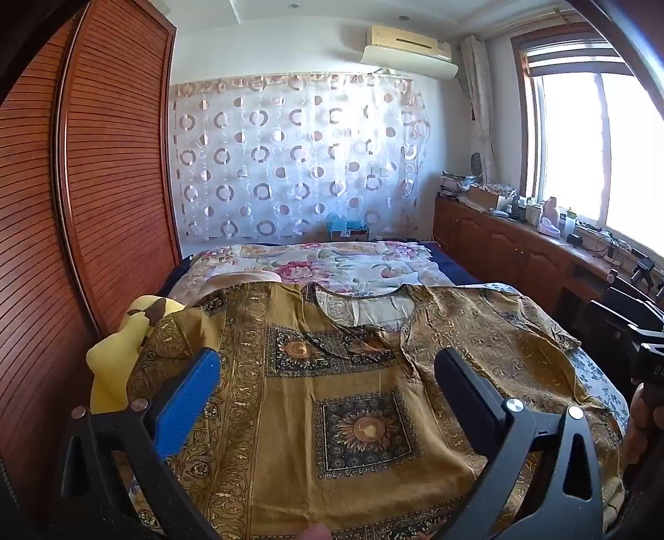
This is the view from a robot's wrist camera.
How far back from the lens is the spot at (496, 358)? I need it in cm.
Approximately 30.1 cm.
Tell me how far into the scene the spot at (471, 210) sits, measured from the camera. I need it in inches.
Approximately 67.1 in.
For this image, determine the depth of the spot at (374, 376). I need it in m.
Approximately 0.295 m.
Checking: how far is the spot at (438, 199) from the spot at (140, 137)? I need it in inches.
Approximately 90.7 in.
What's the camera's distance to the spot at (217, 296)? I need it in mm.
Approximately 374 mm.
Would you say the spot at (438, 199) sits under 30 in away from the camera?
Nope.
